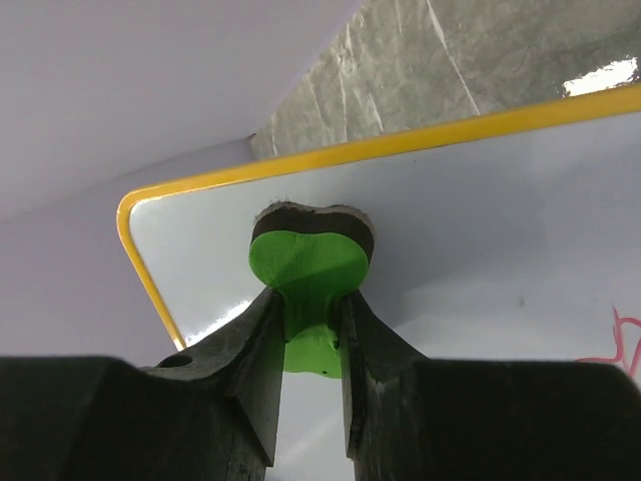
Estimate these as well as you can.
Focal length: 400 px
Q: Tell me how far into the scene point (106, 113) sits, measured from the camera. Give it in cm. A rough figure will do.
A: 36 centimetres
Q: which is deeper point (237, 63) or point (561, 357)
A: point (237, 63)
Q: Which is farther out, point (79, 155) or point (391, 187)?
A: point (79, 155)
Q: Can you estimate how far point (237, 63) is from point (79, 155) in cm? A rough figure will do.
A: 25 centimetres
